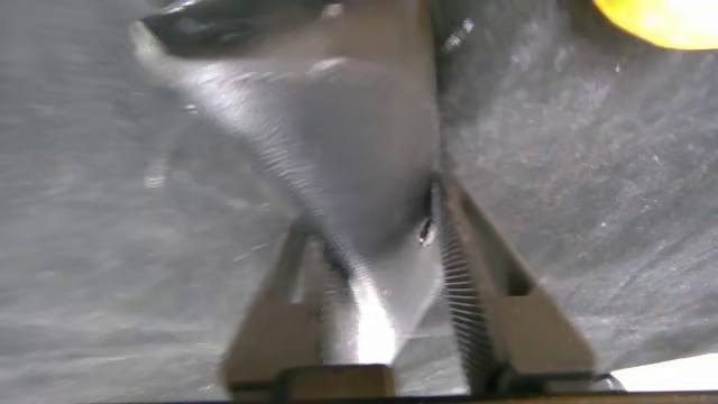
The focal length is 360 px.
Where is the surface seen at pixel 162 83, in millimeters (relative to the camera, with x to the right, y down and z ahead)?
(-53, -33, 101)

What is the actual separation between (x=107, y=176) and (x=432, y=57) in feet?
0.356

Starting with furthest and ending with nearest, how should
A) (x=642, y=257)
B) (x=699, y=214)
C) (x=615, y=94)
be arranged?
(x=642, y=257) → (x=699, y=214) → (x=615, y=94)

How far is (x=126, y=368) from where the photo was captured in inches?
7.43

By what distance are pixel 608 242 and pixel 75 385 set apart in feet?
1.034

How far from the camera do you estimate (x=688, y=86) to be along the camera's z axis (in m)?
0.149

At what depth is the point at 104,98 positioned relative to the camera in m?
0.100

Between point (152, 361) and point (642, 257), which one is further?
point (642, 257)

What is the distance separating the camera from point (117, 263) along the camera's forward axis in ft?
0.459

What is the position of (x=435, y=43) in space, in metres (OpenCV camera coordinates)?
(0.025, -0.048, 0.109)

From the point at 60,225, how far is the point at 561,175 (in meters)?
0.203

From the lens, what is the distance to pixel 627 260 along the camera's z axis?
24.8 centimetres

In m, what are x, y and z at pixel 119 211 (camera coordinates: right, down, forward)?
(-0.081, 0.004, 0.125)

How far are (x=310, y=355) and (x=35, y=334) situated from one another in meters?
0.155

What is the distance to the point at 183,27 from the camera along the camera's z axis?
89mm

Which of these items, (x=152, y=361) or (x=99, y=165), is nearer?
(x=99, y=165)

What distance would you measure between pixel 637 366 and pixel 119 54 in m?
0.583

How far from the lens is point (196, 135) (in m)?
0.113

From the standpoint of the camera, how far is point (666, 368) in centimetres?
46.4

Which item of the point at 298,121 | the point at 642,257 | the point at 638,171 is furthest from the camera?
the point at 642,257

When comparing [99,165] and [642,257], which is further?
[642,257]

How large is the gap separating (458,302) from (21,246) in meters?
0.147

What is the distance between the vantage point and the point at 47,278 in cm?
13.7
